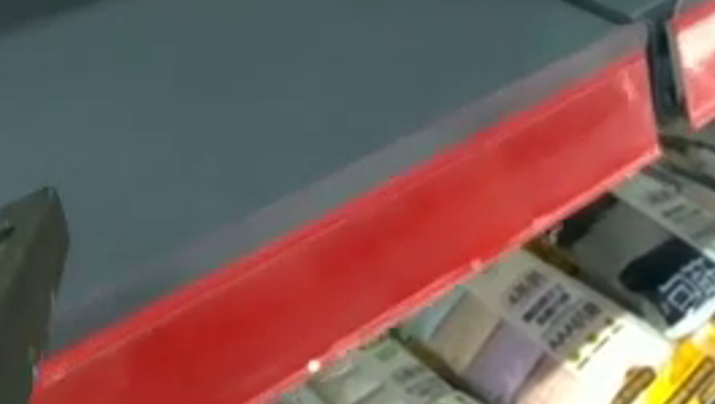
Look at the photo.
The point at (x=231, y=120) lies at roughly 0.277 m from the camera.
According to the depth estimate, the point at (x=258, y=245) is 0.239 m from the camera.
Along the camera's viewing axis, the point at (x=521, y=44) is 0.312 m out.
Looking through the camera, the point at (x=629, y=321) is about 0.668 m away.
